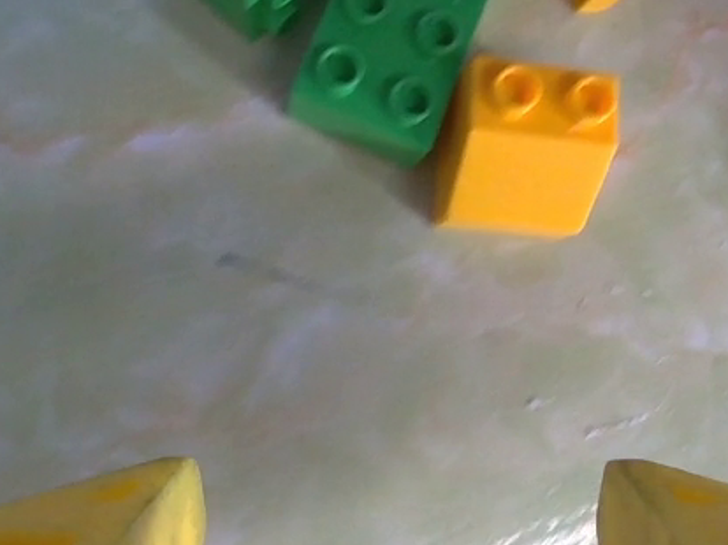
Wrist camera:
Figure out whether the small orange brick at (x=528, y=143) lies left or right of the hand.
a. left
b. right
b
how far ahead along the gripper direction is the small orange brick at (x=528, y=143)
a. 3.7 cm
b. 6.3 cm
b
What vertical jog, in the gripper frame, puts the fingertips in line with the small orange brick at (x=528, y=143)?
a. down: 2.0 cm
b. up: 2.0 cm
b
